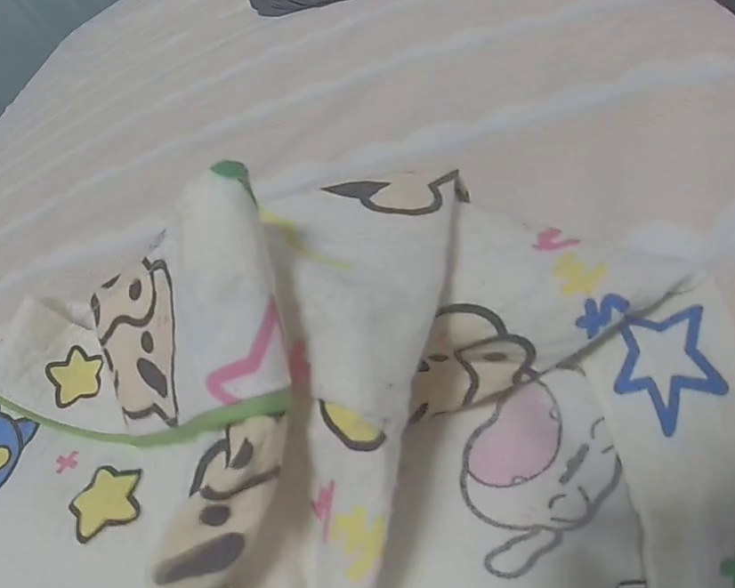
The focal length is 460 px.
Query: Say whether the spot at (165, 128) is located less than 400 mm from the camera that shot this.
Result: Yes.
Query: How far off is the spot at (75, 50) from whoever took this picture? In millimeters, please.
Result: 746 mm.
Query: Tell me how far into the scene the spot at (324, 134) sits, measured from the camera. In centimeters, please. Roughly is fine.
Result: 21 cm.
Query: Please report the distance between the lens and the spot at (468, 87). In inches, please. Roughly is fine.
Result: 8 in.
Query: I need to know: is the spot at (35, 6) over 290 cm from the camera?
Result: No.
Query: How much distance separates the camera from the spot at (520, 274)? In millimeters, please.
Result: 103 mm.
